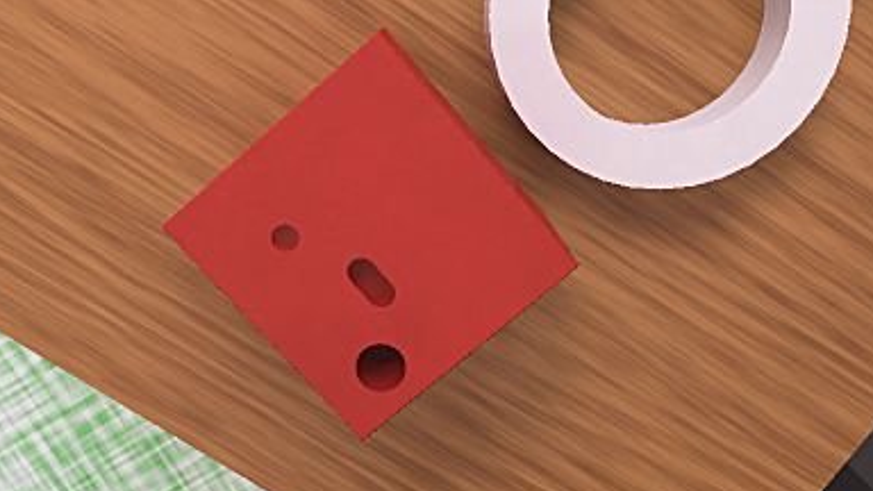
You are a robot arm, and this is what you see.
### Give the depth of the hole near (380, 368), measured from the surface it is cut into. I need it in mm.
25 mm

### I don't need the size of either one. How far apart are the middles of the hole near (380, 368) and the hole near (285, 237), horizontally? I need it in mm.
47 mm

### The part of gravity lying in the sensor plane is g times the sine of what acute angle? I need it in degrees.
13°

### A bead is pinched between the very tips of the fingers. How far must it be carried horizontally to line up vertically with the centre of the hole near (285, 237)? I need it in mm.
22 mm

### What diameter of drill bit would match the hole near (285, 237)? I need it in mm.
8 mm

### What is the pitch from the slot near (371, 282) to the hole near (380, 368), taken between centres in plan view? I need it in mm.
26 mm

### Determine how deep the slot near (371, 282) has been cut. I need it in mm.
8 mm

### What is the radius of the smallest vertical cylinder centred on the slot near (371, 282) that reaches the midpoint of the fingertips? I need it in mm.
6 mm

